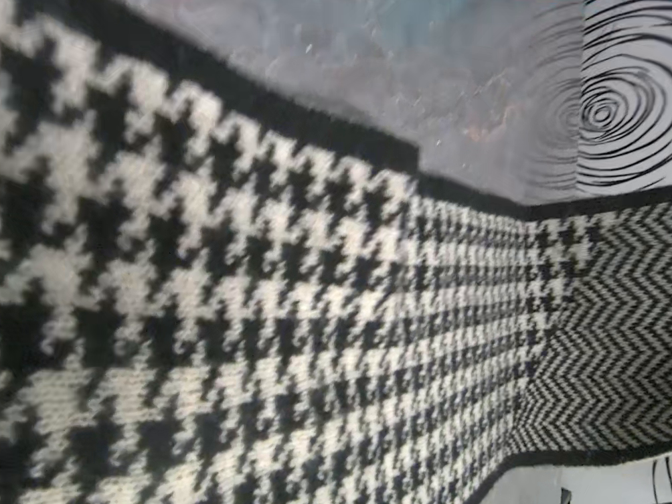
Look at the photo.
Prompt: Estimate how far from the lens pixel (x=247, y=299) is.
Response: Approximately 15.3 centimetres.

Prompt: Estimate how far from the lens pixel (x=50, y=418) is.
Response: Approximately 9.5 centimetres.

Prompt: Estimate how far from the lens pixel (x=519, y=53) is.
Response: Approximately 44.3 centimetres.

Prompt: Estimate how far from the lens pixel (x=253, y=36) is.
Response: Approximately 15.5 centimetres.

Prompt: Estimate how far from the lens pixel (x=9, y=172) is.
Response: Approximately 8.7 centimetres.

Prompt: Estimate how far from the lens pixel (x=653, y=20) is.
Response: Approximately 75.1 centimetres.

